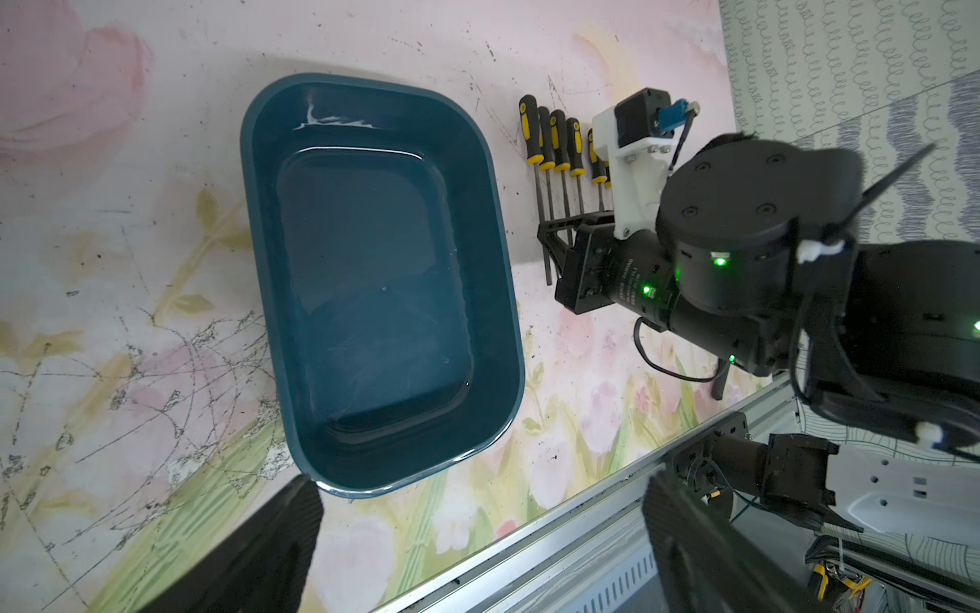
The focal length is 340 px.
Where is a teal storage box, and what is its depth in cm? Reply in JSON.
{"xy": [370, 297], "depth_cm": 27.8}
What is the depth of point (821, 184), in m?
0.139
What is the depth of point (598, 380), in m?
0.402
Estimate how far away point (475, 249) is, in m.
0.303
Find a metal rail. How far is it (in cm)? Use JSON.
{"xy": [583, 521], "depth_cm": 37.2}
